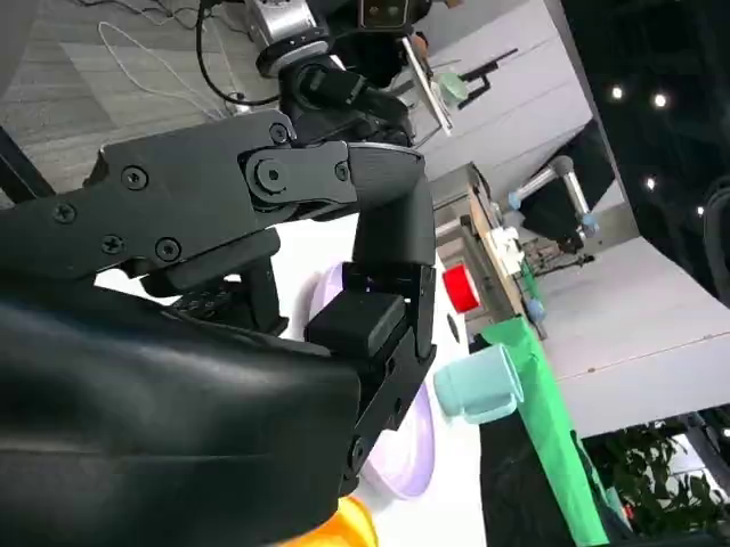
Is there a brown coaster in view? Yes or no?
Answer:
No.
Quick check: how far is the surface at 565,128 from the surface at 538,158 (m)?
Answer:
0.25 meters.
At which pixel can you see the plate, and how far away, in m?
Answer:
405,457, 0.38 meters
